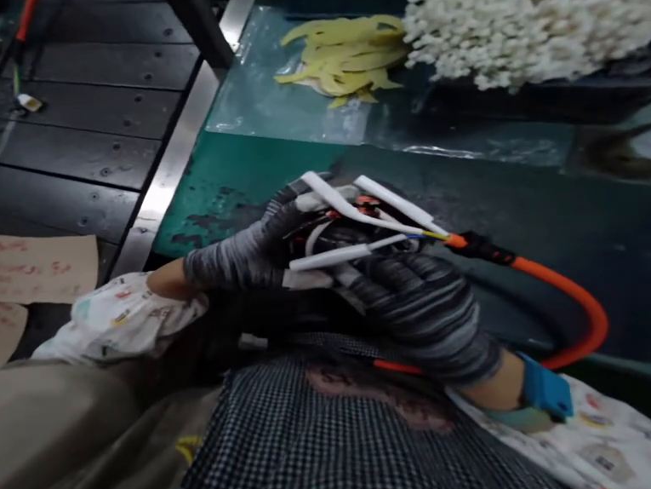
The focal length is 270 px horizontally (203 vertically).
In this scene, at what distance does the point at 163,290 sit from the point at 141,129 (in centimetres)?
31.4

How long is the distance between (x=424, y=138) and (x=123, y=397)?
440 mm

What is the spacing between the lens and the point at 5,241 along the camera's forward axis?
324 mm

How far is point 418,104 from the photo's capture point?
1.014ft

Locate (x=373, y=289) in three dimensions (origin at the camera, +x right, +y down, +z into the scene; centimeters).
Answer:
(3.2, 4.1, 21.0)

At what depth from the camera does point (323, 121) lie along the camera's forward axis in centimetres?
31.2

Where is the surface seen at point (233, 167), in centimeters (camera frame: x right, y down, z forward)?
(-11.6, -13.2, 31.4)

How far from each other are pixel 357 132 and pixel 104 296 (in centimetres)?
35.3

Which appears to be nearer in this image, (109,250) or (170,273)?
(170,273)

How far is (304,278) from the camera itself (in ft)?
0.723

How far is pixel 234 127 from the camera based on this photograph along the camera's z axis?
311mm

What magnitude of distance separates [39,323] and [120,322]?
28.8 centimetres

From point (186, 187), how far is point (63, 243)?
0.726 ft

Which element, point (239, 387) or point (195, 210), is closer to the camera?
point (239, 387)

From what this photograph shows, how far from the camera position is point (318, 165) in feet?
1.033

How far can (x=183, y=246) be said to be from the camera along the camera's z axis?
12.37 inches

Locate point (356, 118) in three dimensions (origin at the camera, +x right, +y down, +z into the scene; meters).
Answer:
(0.036, -0.200, 0.315)

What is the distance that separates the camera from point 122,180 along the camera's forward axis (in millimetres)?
316

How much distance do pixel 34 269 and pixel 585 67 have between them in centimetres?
64.9

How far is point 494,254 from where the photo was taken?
20.4 centimetres
